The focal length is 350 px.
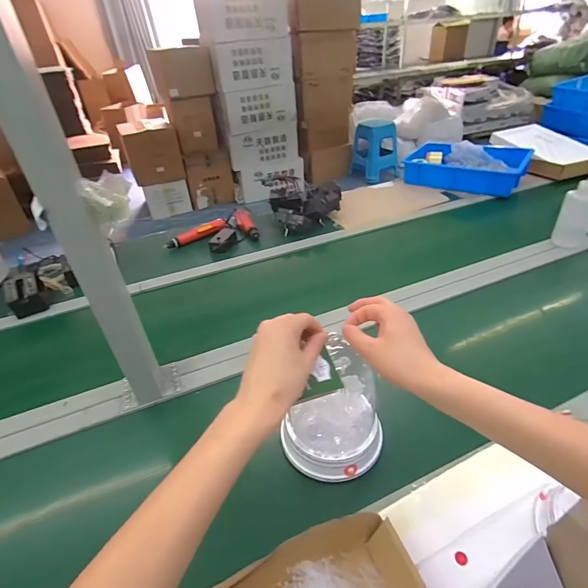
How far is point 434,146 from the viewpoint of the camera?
1488 mm

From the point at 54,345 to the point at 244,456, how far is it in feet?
3.73

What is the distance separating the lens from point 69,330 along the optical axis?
1178 mm

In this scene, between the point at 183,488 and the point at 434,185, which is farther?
the point at 434,185

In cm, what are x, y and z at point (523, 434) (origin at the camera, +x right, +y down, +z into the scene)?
(19.1, 11.7, 29.5)

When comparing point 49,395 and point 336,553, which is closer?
point 336,553

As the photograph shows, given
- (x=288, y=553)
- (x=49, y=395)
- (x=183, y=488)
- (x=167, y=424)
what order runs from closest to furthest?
1. (x=183, y=488)
2. (x=288, y=553)
3. (x=167, y=424)
4. (x=49, y=395)

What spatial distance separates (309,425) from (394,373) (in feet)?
0.66

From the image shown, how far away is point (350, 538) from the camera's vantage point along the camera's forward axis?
414 mm

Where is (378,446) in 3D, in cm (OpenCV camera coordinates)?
(12.8, 23.0, 53.4)

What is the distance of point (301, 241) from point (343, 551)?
2.898 feet

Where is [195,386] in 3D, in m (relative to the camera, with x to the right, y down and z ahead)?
(-0.186, 0.175, 0.668)

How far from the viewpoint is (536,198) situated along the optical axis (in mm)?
1338

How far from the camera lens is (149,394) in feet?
2.01

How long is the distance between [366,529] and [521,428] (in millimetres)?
225

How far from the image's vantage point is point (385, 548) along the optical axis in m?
0.39

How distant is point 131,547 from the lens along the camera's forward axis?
23.8 centimetres

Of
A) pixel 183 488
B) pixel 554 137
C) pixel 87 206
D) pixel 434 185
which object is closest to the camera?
pixel 183 488

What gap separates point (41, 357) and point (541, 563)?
1.32m

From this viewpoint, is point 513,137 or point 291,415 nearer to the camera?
point 291,415

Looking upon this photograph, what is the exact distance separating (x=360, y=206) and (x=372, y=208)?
45 millimetres

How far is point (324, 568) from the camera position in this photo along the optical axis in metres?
0.40

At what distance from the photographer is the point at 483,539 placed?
42.6cm
